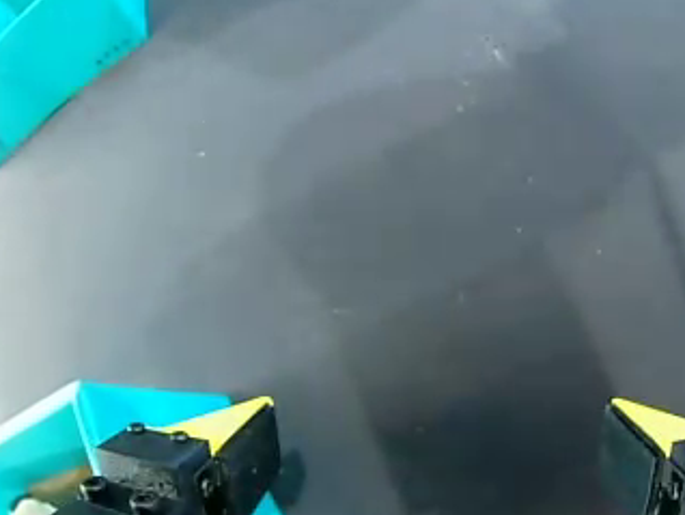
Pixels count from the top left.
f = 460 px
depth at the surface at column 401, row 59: 356 mm
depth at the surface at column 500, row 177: 302 mm
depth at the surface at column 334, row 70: 370 mm
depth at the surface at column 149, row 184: 391 mm
